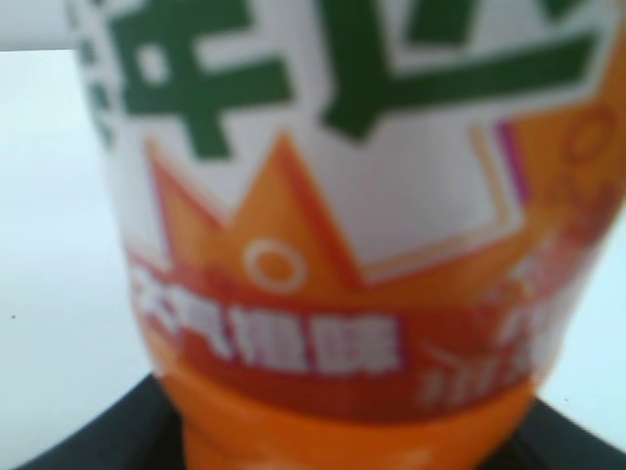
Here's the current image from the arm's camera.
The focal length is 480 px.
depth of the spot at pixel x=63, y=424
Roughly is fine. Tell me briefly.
In camera coordinates, the spot at pixel x=63, y=424 has a depth of 15 cm.
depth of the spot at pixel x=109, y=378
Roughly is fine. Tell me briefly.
In camera coordinates, the spot at pixel x=109, y=378 has a depth of 17 cm.
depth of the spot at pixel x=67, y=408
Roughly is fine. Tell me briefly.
In camera coordinates, the spot at pixel x=67, y=408 has a depth of 16 cm.
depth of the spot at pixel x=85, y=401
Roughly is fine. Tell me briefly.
In camera coordinates, the spot at pixel x=85, y=401 has a depth of 16 cm.
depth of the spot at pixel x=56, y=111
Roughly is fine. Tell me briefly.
In camera coordinates, the spot at pixel x=56, y=111 has a depth of 35 cm.
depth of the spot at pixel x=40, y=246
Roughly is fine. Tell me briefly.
In camera coordinates, the spot at pixel x=40, y=246 has a depth of 22 cm.
